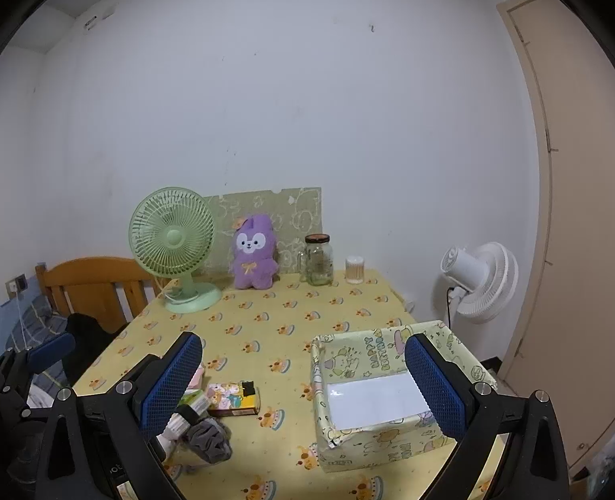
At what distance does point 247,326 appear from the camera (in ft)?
1.682

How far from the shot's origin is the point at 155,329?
19.18 inches

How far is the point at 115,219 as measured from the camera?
721mm

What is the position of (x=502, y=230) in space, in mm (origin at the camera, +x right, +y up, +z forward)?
(842, 99, 818)

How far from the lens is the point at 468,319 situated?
0.656 meters

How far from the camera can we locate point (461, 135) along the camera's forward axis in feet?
2.357

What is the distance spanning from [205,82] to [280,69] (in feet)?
0.820

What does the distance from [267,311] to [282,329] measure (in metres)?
0.088

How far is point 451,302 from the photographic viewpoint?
71.4 cm

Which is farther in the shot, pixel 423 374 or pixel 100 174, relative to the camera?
pixel 100 174

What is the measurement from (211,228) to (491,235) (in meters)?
1.035

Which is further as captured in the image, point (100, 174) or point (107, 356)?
point (100, 174)

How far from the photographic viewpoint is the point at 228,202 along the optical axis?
0.750 metres

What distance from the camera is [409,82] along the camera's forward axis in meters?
0.666

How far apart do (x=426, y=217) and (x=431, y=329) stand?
58.4cm

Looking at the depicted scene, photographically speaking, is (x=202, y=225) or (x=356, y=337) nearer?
(x=356, y=337)

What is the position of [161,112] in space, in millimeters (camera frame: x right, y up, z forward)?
(-497, 485, 645)

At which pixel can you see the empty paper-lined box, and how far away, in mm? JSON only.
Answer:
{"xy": [385, 439], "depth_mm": 169}
